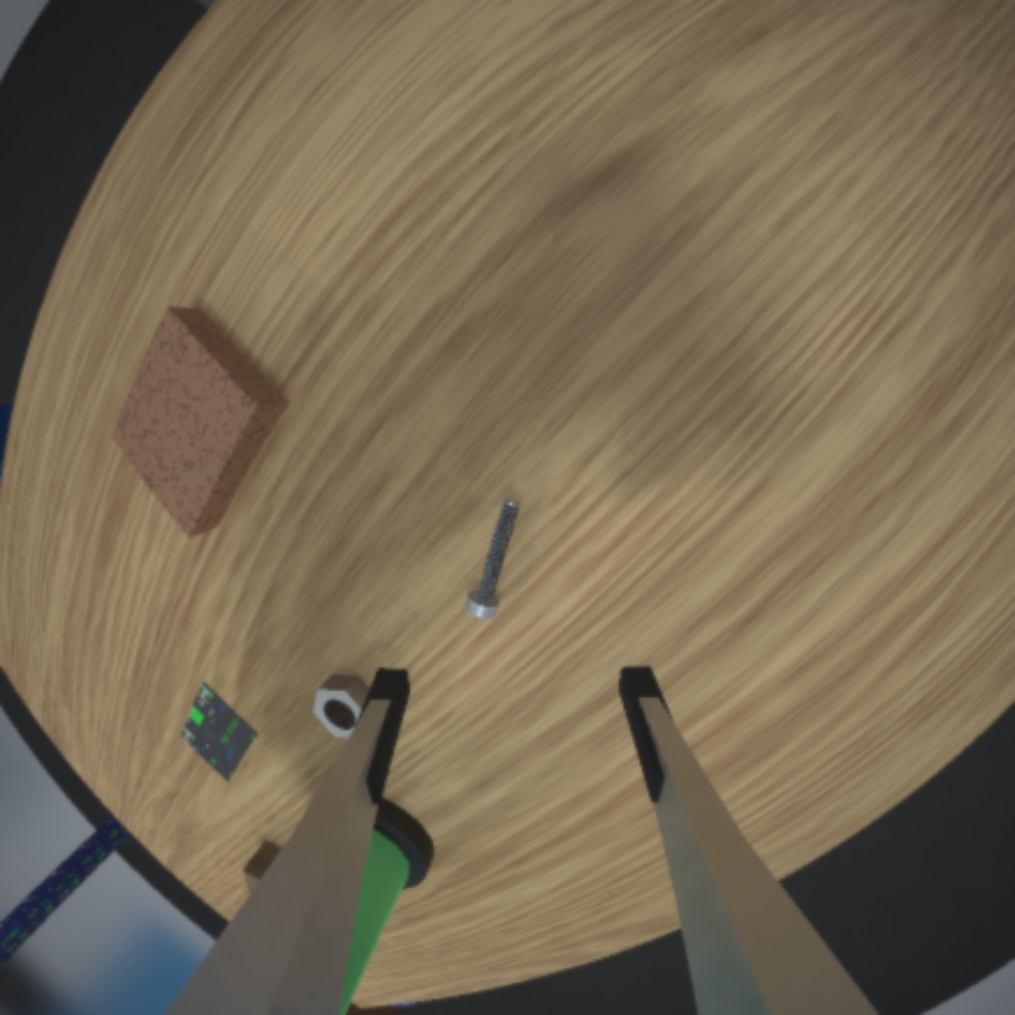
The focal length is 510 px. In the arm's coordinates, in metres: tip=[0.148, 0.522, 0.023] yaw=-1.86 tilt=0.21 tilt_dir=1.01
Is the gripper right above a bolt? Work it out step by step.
Bolt: at (485, 596)
Where the gripper would land: (562, 553)
Offset right in the picture ≈ -0.033 m
Offset up in the picture ≈ -0.019 m
Picture right, in the arm's axes = (cos(yaw), sin(yaw)) = (cos(-1.86), sin(-1.86)) = (-0.285, -0.958)
Picture up, in the arm's axes = (-sin(yaw), cos(yaw)) = (0.958, -0.285)
Move = offset right * picture right + offset up * picture up = -0.033 * (-0.285, -0.958) + (-0.019) * (0.958, -0.285) = (-0.009, 0.037) m
New position = tip + move = (0.148, 0.522) + (-0.009, 0.037) = (0.139, 0.559) m
Distance to move = sqrt((-0.009)^2 + 0.037^2) = 0.038 m
Lined up (within 0.02 m)? 0.038 >= 0.02, so no
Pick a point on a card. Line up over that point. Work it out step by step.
Card: at (216, 731)
Where the gripper would land: (562, 553)
Offset right in the picture ≈ -0.248 m
Offset up in the picture ≈ -0.154 m
Picture right, in the arm's axes = (cos(yaw), sin(yaw)) = (cos(-1.86), sin(-1.86)) = (-0.285, -0.958)
Picture up, in the arm's axes = (-sin(yaw), cos(yaw)) = (0.958, -0.285)
Move = offset right * picture right + offset up * picture up = -0.248 * (-0.285, -0.958) + (-0.154) * (0.958, -0.285) = (-0.077, 0.281) m
New position = tip + move = (0.148, 0.522) + (-0.077, 0.281) = (0.071, 0.803) m
Distance to move = sqrt((-0.077)^2 + 0.281^2) = 0.291 m
Lined up before moving (within 0.02 m)? 0.291 >= 0.02, so no
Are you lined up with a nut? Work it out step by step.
Nut: at (334, 710)
Where the gripper would land: (562, 553)
Offset right in the picture ≈ -0.127 m
Offset up in the picture ≈ -0.100 m
Picture right, in the arm's axes = (cos(yaw), sin(yaw)) = (cos(-1.86), sin(-1.86)) = (-0.285, -0.958)
Picture up, in the arm's axes = (-sin(yaw), cos(yaw)) = (0.958, -0.285)
Move = offset right * picture right + offset up * picture up = -0.127 * (-0.285, -0.958) + (-0.100) * (0.958, -0.285) = (-0.060, 0.150) m
New position = tip + move = (0.148, 0.522) + (-0.060, 0.150) = (0.088, 0.672) m
Distance to move = sqrt((-0.060)^2 + 0.150^2) = 0.162 m
Lined up (within 0.02 m)? 0.162 >= 0.02, so no
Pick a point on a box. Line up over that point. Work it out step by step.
Box: at (195, 418)
Where the gripper would land: (562, 553)
Offset right in the picture ≈ -0.178 m
Offset up in the picture ≈ 0.067 m
Picture right, in the arm's axes = (cos(yaw), sin(yaw)) = (cos(-1.86), sin(-1.86)) = (-0.285, -0.958)
Picture up, in the arm's axes = (-sin(yaw), cos(yaw)) = (0.958, -0.285)
Move = offset right * picture right + offset up * picture up = -0.178 * (-0.285, -0.958) + 0.067 * (0.958, -0.285) = (0.115, 0.151) m
New position = tip + move = (0.148, 0.522) + (0.115, 0.151) = (0.263, 0.673) m
Distance to move = sqrt(0.115^2 + 0.151^2) = 0.190 m
Lined up before moving (within 0.02 m)? 0.190 >= 0.02, so no
